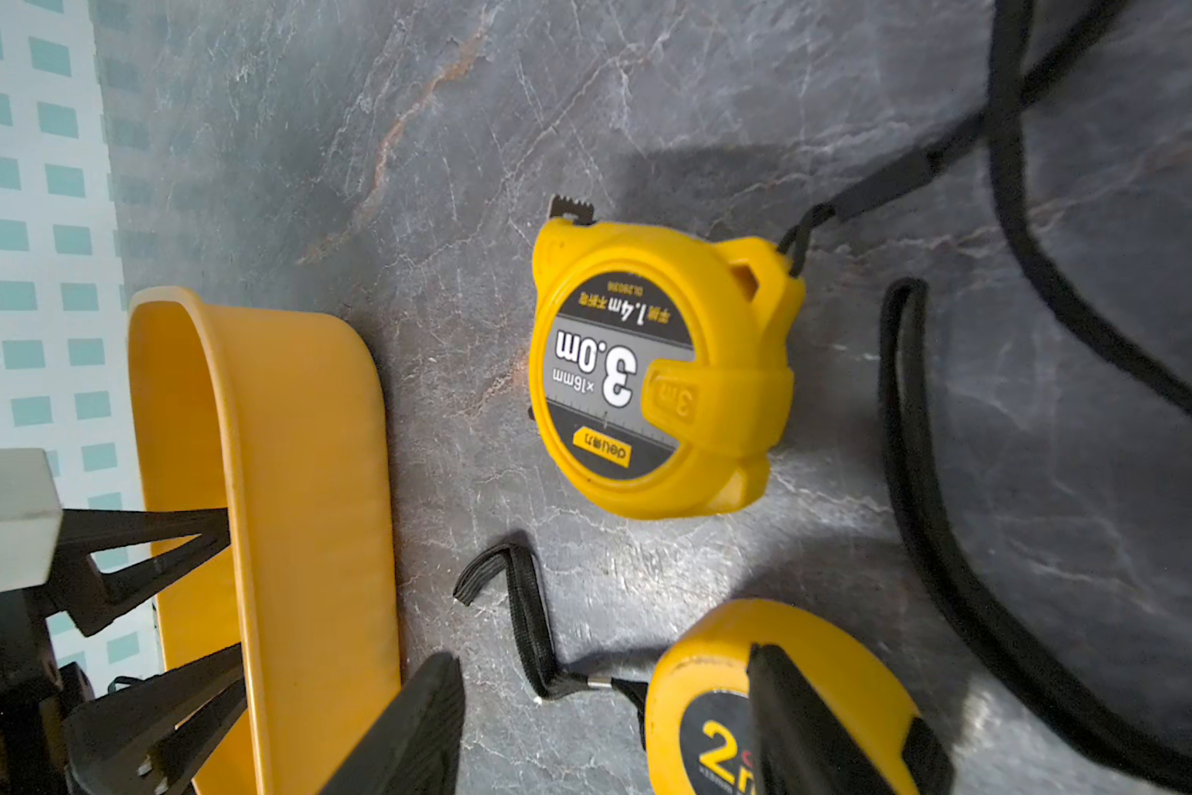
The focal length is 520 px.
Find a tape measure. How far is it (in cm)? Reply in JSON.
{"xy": [660, 375], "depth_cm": 10.0}
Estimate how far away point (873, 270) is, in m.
0.104
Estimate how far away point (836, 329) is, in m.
0.110
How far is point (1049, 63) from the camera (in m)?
0.083
